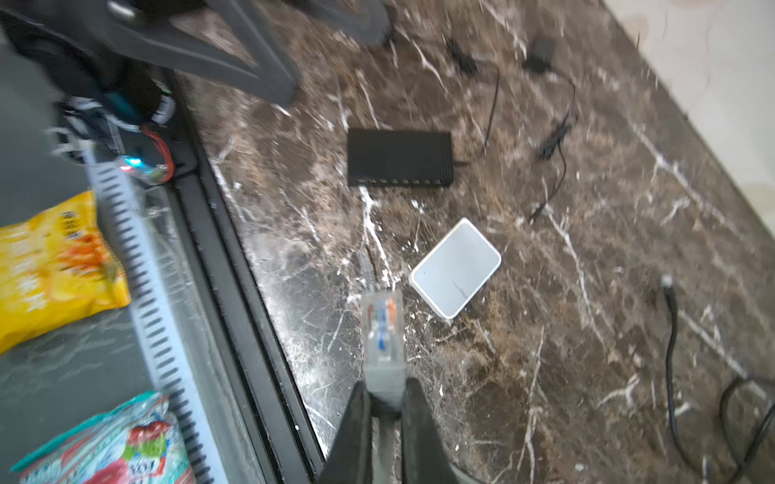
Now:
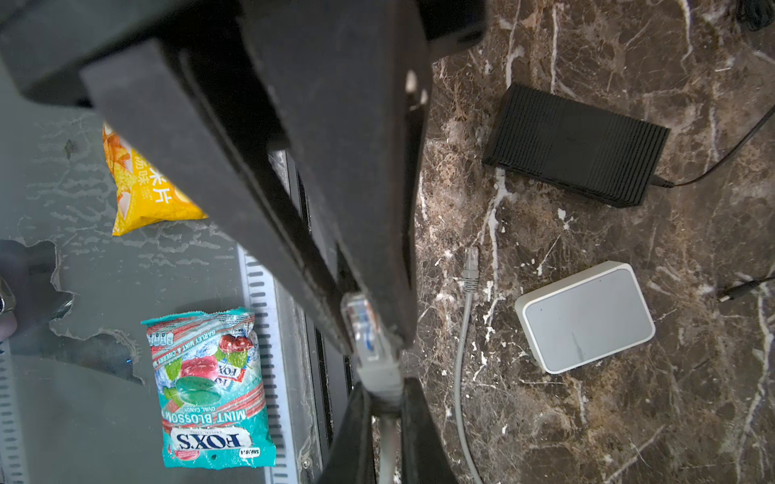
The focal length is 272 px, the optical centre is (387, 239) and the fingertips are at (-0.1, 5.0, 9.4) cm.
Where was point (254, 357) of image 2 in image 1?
[175, 439]
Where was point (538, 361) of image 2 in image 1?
[439, 314]
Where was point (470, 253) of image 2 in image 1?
[361, 252]
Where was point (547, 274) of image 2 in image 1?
[422, 249]
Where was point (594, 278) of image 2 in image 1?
[448, 236]
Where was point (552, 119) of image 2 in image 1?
[380, 143]
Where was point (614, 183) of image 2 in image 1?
[434, 171]
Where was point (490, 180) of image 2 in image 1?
[358, 197]
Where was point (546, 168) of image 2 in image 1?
[388, 174]
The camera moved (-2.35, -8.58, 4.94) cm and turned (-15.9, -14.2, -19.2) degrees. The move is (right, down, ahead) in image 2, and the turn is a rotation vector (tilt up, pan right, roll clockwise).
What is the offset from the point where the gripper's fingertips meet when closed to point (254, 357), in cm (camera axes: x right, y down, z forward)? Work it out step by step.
Same point in image 1: (175, 439)
Lens distortion: small
Without the rotation = (175, 439) rotated by (15.9, 14.2, 19.2) degrees = (254, 273)
Disparity in y = 273 - 357 = -84 px
Pixels from centre = 273 - 239 = 34 px
Depth = (focal length · move down - pixels from centre · move ahead) / disparity = (272 · (-8.58) - 34 · 4.94) / (-84) = (-2333.76 - 167.96) / (-84) = -2501.72 / (-84) = 29.8 cm
Right of the camera ≈ -14.6 cm
Down from the camera ≈ 12.1 cm
Offset = (right, down, depth) - fingertips = (-14.6, 12.1, 29.8) - (-0.1, 5.0, 9.4) = (-14.5, 7.1, 20.4) cm
Between the fingers? no
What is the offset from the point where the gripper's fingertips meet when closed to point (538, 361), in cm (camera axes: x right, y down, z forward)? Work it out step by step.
Same point in image 1: (439, 314)
Lens distortion: small
Without the rotation = (439, 314) rotated by (15.9, 14.2, 19.2) degrees = (492, 265)
Disparity in y = 265 - 361 = -96 px
Pixels from centre = 265 - 239 = 26 px
Depth = (focal length · move down - pixels from centre · move ahead) / disparity = (272 · (-8.58) - 26 · 4.94) / (-96) = (-2333.76 - 128.44) / (-96) = -2462.2 / (-96) = 25.6 cm
Right of the camera ≈ 14.2 cm
Down from the camera ≈ 10.7 cm
Offset = (right, down, depth) - fingertips = (14.2, 10.7, 25.6) - (-0.1, 5.0, 9.4) = (14.3, 5.7, 16.2) cm
Between the fingers? no
